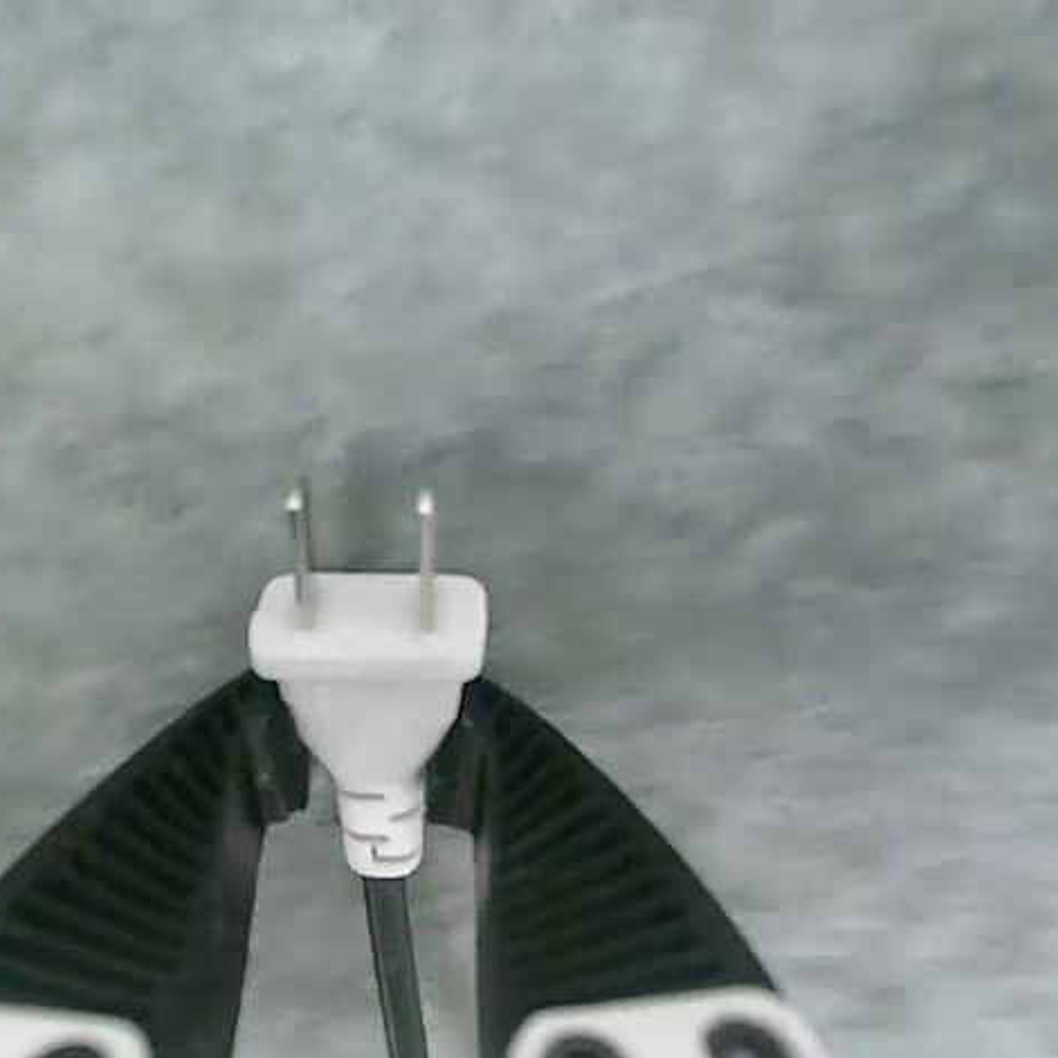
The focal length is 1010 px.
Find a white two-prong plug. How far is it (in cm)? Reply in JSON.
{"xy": [367, 630], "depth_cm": 10.5}
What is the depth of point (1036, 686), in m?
0.113
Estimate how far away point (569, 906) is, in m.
0.089
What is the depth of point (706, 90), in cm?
8.9
